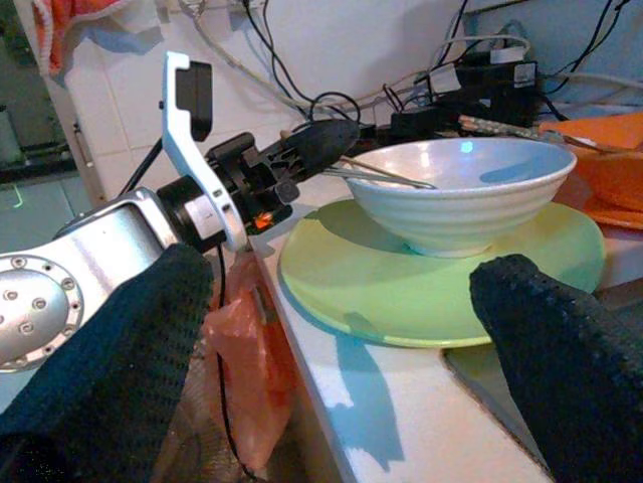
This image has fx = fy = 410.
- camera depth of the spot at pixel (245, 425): 551 mm.
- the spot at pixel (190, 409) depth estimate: 763 mm.
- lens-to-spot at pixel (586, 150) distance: 288 mm.
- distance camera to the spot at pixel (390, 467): 150 mm.
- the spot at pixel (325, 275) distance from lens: 278 mm.
